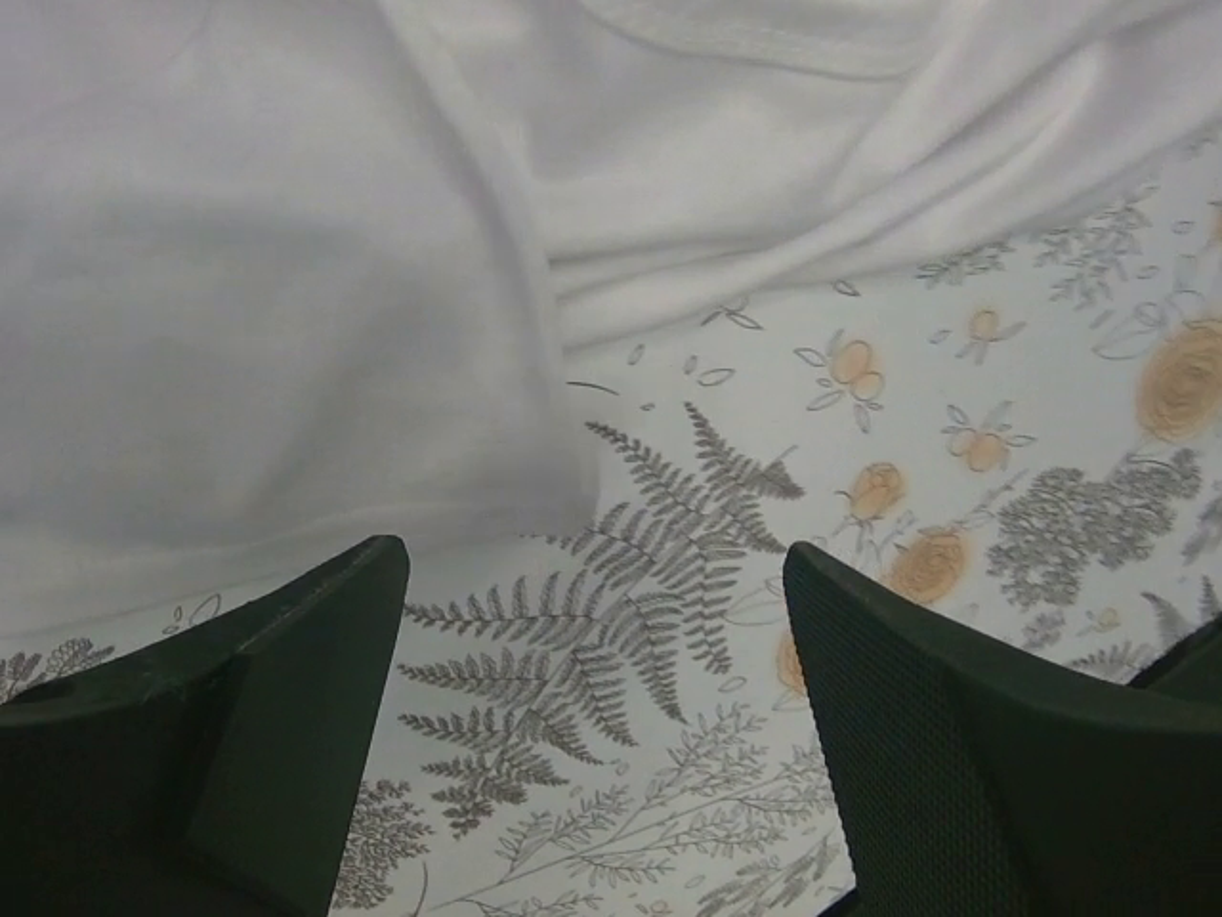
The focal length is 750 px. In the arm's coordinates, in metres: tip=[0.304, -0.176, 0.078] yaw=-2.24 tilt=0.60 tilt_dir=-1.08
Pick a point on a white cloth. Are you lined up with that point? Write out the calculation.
White cloth: at (281, 348)
Going straight down, the gripper lands at: (536, 466)
Error right in the image ≈ -0.060 m
Error up in the image ≈ 0.034 m
Image right, in the arm's axes = (cos(yaw), sin(yaw)) = (cos(-2.24), sin(-2.24)) = (-0.620, -0.784)
Image up, in the arm's axes = (-sin(yaw), cos(yaw)) = (0.784, -0.620)
Move = error right × image right + error up × image up = -0.060 × (-0.620, -0.784) + 0.034 × (0.784, -0.620) = (0.064, 0.026) m
Goal = tip + move = (0.304, -0.176) + (0.064, 0.026) = (0.368, -0.150) m
Distance to move = √(0.064² + 0.026²) = 0.069 m
Lined up (within 0.02 m)? 0.069 ≥ 0.02, so no
